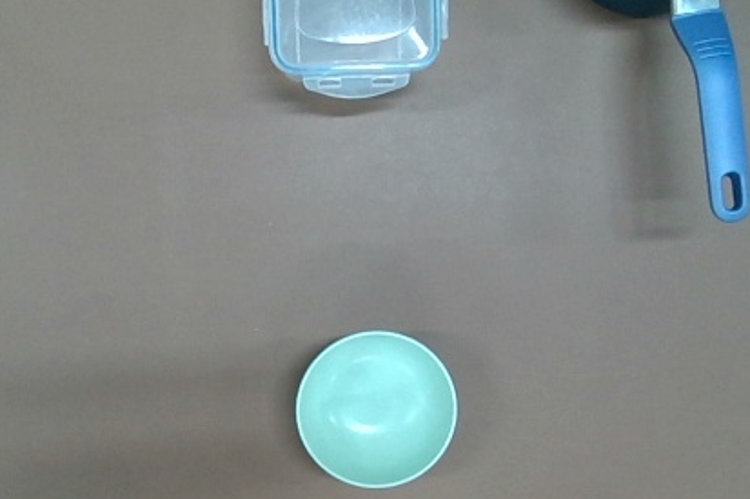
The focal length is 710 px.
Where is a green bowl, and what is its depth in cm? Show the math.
Location: (376, 396)
Endpoints: (296, 410), (456, 410)
Size in the image = 456 - 296 = 160 px
Physical size ≈ 13.9 cm
Depth = focal length · physical size / size in the image = 710 · 13.9 / 160 = 61.7 cm
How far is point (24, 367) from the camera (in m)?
0.635
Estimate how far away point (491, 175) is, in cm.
61.5
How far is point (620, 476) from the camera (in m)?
0.647
